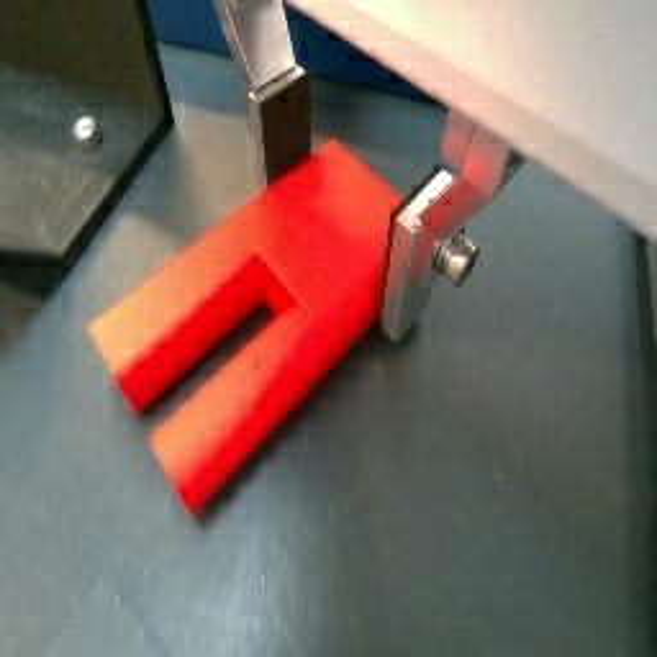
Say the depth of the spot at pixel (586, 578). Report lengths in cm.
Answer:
About 10.9 cm from the camera.
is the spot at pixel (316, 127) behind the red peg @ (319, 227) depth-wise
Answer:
Yes.
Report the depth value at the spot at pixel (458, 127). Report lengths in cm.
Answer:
It's 10.1 cm away.
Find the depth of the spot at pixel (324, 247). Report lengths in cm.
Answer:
13.9 cm or so.
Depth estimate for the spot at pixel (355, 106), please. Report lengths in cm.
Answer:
I'd estimate 20.1 cm.
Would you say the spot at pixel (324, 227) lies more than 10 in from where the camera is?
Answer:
No.
